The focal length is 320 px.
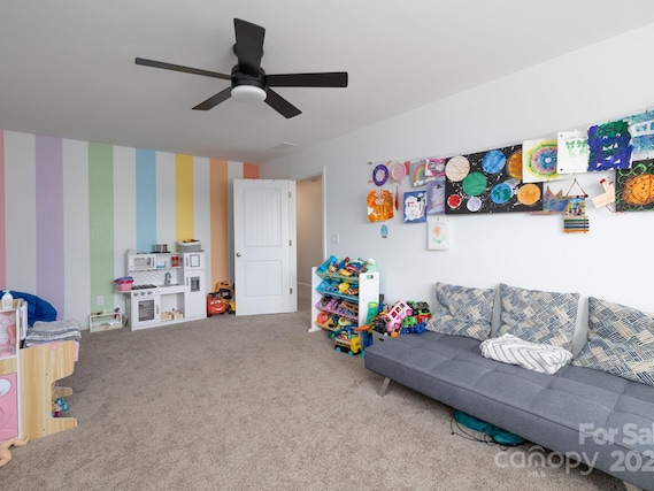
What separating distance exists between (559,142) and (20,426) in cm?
387

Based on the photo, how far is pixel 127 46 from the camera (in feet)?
6.99

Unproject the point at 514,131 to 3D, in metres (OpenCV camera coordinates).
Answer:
(1.46, -0.89, 2.51)

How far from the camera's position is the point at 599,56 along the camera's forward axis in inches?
82.5

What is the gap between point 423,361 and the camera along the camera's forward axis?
2150 millimetres

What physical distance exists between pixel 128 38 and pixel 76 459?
2.49m

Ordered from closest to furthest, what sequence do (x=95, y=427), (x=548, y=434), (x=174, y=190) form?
(x=548, y=434), (x=95, y=427), (x=174, y=190)

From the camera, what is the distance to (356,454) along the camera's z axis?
5.91ft

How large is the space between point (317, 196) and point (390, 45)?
507cm

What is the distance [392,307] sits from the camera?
3156 millimetres

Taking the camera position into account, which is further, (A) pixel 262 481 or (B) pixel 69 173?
(B) pixel 69 173

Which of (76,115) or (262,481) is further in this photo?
(76,115)

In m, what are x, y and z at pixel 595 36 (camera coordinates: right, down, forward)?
(1.70, -1.32, 2.03)

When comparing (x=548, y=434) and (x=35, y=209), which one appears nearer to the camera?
(x=548, y=434)

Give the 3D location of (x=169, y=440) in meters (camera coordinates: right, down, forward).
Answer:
(-0.94, 1.17, 1.95)

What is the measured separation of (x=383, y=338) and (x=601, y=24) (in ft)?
8.68

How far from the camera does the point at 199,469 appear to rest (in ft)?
5.62

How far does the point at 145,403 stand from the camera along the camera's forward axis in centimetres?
239

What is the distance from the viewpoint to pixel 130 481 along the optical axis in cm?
164

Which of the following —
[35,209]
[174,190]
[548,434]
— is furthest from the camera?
[174,190]

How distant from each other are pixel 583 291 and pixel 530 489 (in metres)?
1.33

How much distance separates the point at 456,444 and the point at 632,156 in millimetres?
2042

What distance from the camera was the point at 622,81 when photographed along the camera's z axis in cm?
202
